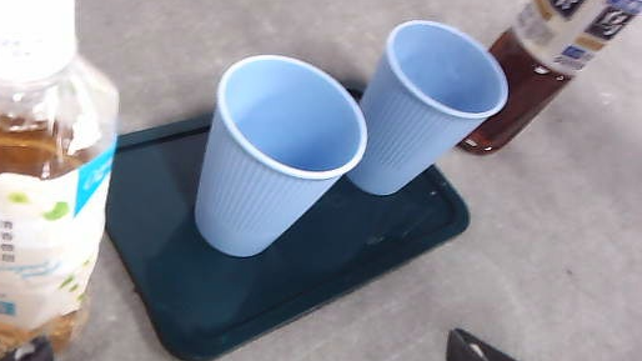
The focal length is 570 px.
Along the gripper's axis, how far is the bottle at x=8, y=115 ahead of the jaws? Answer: 0.054 meters from the fingertips.
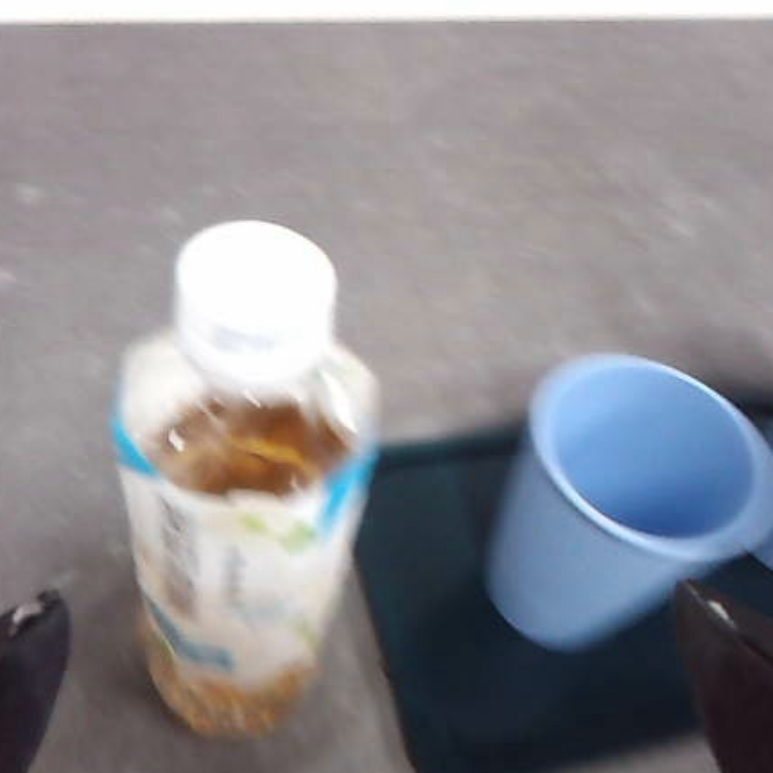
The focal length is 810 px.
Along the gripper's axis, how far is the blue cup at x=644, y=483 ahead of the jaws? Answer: 0.197 meters from the fingertips.
